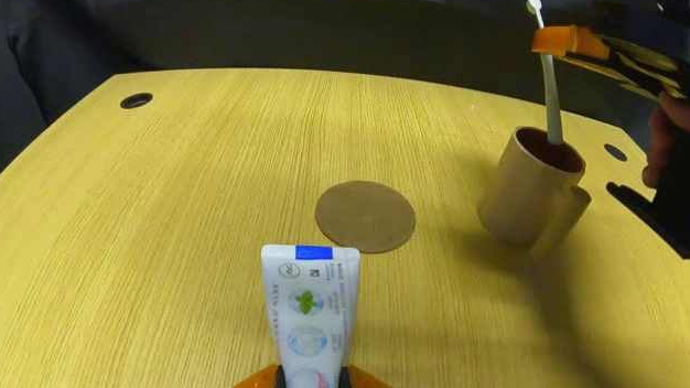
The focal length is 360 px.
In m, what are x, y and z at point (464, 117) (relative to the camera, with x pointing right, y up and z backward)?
(0.168, 0.125, -0.461)

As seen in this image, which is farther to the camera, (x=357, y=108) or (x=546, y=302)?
(x=357, y=108)

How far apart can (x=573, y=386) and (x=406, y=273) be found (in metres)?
0.175

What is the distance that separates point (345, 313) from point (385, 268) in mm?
125

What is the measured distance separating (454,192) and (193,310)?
0.262 metres

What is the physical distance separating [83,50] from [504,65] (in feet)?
2.436

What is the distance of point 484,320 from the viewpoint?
22.7cm

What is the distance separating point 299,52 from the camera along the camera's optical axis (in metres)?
0.508

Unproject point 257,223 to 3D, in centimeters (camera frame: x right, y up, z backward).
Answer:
(-7.2, -2.7, -27.7)

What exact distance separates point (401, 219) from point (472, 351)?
0.135m

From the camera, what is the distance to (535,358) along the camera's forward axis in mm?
203

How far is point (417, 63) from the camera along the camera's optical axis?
0.519m

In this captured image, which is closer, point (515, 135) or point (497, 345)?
point (497, 345)

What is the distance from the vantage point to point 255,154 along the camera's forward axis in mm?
347

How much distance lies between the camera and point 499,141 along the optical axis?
42.4 cm

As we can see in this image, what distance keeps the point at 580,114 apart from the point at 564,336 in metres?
0.543

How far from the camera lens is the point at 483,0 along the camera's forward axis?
16.97 inches

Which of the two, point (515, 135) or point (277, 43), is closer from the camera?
point (515, 135)

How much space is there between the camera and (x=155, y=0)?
420mm

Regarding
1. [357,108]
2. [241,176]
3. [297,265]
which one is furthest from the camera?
[357,108]

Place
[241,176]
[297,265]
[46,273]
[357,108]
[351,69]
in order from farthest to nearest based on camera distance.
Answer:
[351,69], [357,108], [241,176], [46,273], [297,265]

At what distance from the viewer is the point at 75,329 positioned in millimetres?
176

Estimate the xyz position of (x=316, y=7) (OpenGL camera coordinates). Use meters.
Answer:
(-0.036, 0.320, -0.453)
